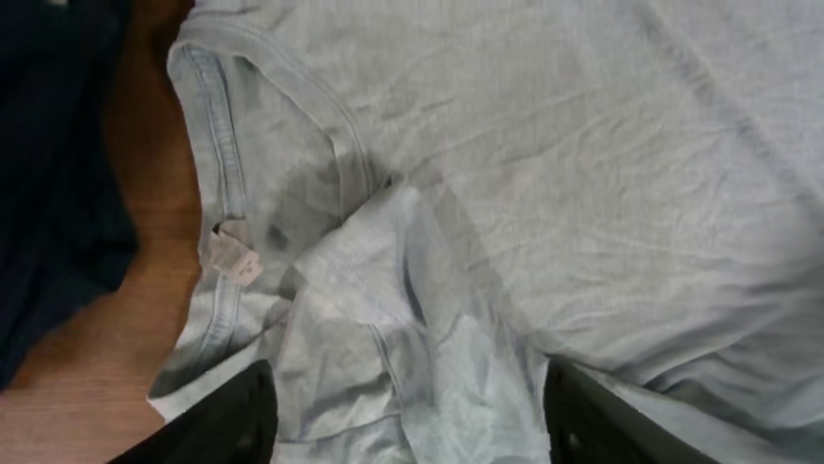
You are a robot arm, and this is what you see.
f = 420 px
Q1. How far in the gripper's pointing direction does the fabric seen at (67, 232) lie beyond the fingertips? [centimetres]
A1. About 9.2 centimetres along the axis.

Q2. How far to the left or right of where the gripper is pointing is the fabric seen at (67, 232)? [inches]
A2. Close to 5.9 inches to the left.

